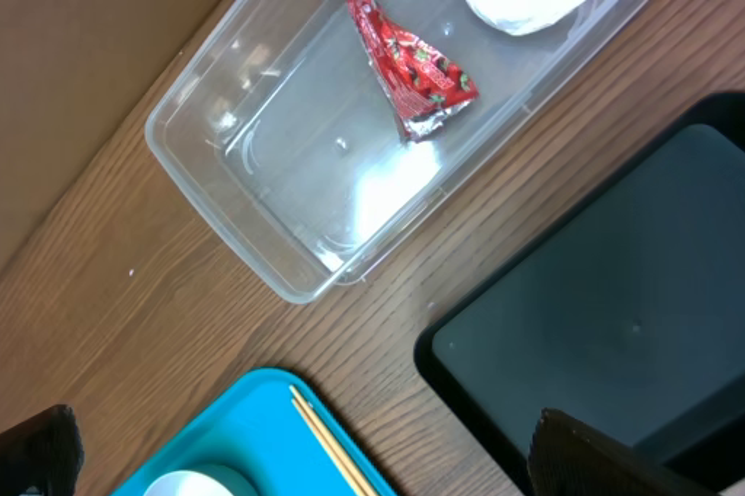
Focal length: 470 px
> A scanner reads this picture one horizontal line at a time, beginning with the bottom line. Which of the red wrapper at column 428, row 86 or the wooden chopstick at column 357, row 480 does it reach first?
A) the wooden chopstick
B) the red wrapper
A
> If y coordinates were measured upward from the bottom edge of the photo, which of the wooden chopstick at column 357, row 480 or the red wrapper at column 428, row 86 would have the smaller y?
A) the red wrapper
B) the wooden chopstick
B
> In a left-right flipped copy of this image, is the gripper to the right or left of the wooden chopstick at column 357, row 480?
A) right
B) left
A
